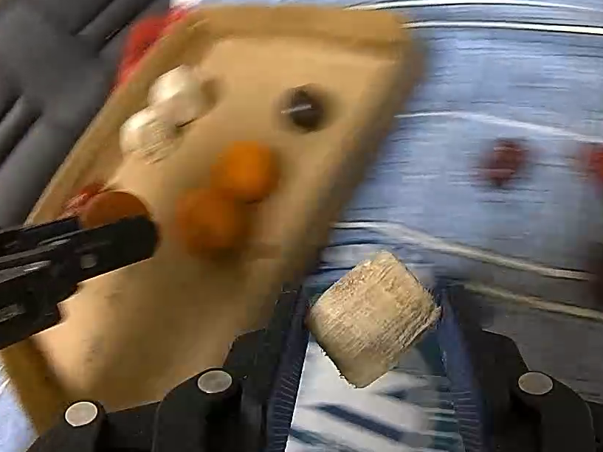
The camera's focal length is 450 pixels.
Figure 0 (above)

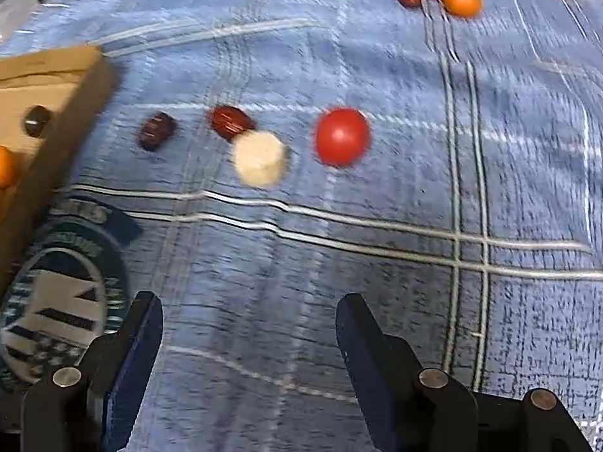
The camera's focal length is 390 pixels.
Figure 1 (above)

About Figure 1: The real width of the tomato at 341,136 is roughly 3.1 centimeters.
